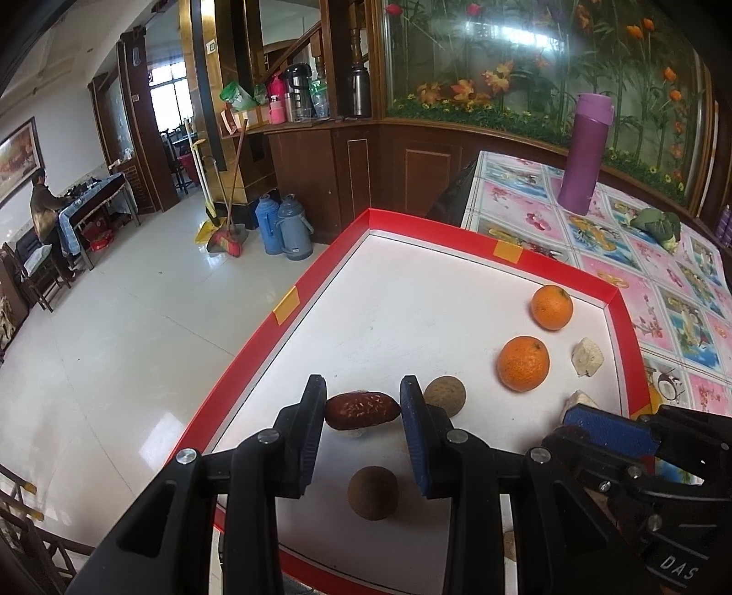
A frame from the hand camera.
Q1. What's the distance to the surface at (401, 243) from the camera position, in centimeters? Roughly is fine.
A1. 26

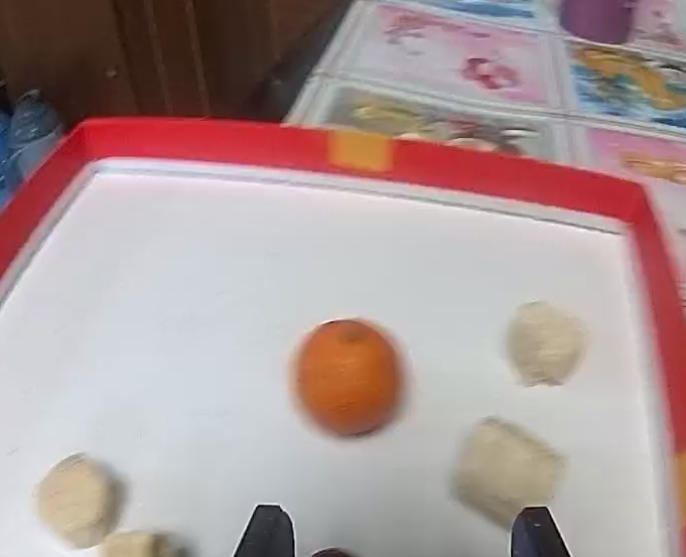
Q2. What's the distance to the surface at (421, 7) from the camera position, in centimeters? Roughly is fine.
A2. 47

